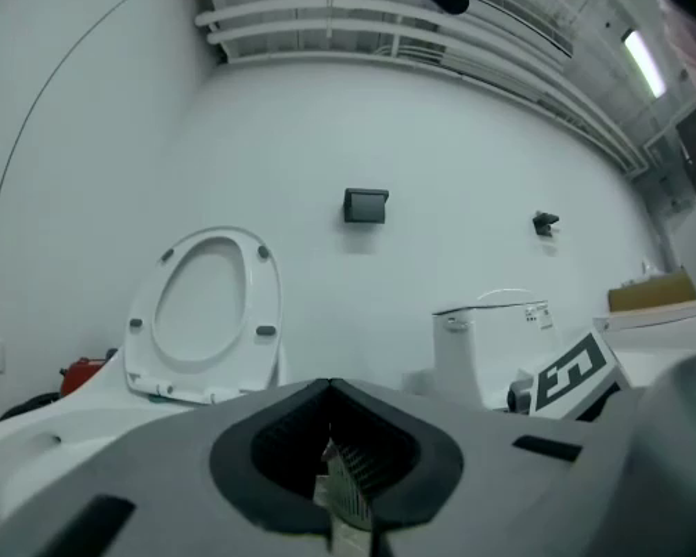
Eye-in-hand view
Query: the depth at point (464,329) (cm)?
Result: 48
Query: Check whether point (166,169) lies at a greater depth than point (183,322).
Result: Yes
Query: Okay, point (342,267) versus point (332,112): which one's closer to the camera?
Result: point (342,267)
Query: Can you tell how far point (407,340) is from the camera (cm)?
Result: 78
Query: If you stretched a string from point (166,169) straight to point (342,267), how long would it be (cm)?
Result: 115
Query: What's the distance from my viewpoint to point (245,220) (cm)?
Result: 83
